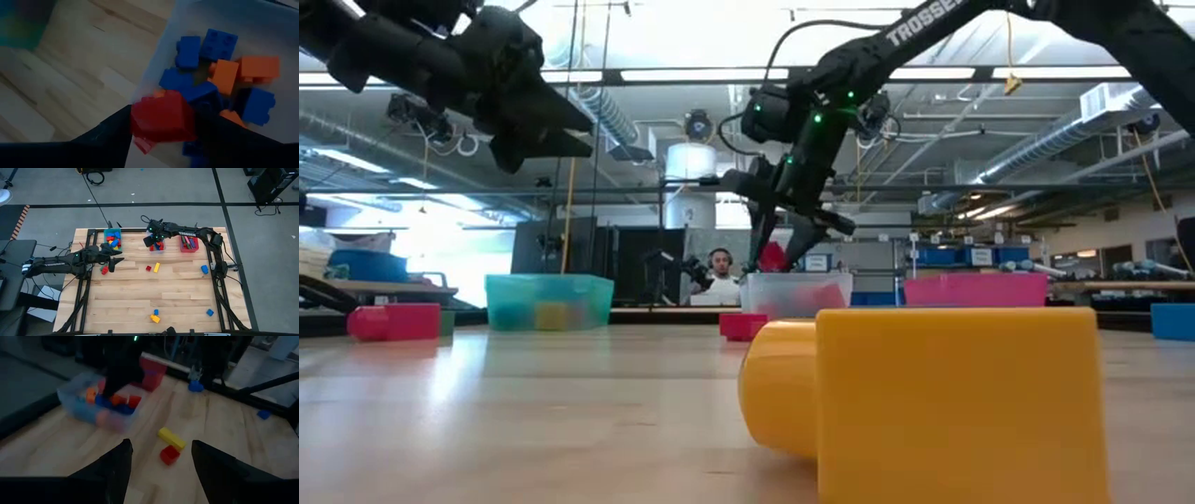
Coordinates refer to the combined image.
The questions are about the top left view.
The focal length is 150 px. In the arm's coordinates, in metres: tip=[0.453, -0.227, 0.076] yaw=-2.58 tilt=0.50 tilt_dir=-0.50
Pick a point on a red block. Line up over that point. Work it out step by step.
Red block: at (162, 116)
Spot straight below the gripper: (165, 110)
Gap right in the image ~ 0.002 m
Gap up in the image ~ 0.000 m
Image right, in the arm's axes = (cos(yaw), sin(yaw)) = (cos(-2.58), sin(-2.58)) = (-0.846, -0.533)
Image up, in the arm's axes = (-sin(yaw), cos(yaw)) = (0.533, -0.846)
Move = gap right * image right + gap up * image up = 0.002 * (-0.846, -0.533) + 0.000 * (0.533, -0.846) = (-0.002, -0.001) m
Target = tip + move = (0.453, -0.227) + (-0.002, -0.001) = (0.451, -0.228) m
Distance to move = sqrt((-0.002)**2 + (-0.001)**2) = 0.002 m
Lined up already (within 0.02 m)? 0.002 < 0.02, so yes
